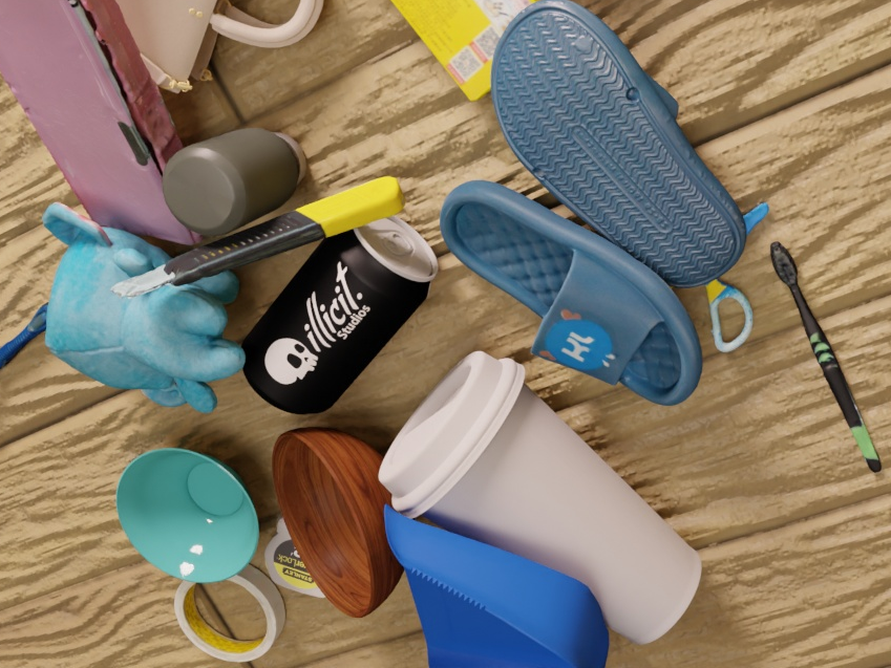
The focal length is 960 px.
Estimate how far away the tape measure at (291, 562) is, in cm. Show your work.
Edge pixels: (280, 518), (323, 598)
Physical span across the line of sight ≈ 7.6 cm
Span in the image = √((323 - 280)² + (598 - 518)²) = 91 px
Depth = focal length × physical span / span in the image = 960 × 7.6 / 91 = 80.2 cm
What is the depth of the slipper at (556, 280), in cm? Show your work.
Edge pixels: (440, 228), (701, 367)
Physical span across the line of sight ≈ 19.9 cm
Span in the image = √((701 - 440)² + (367 - 228)²) = 296 px
Depth = focal length × physical span / span in the image = 960 × 19.9 / 296 = 64.5 cm
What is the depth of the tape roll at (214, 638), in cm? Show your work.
Edge pixels: (174, 611), (285, 611)
Physical span across the line of sight ≈ 9.6 cm
Span in the image = 285 - 174 = 111 px
Depth = focal length × physical span / span in the image = 960 × 9.6 / 111 = 83.0 cm
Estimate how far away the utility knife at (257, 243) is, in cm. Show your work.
Edge pixels: (118, 295), (401, 191)
Physical span across the line of sight ≈ 19.5 cm
Span in the image = √((401 - 118)² + (295 - 191)²) = 302 px
Depth = focal length × physical span / span in the image = 960 × 19.5 / 302 = 62.0 cm
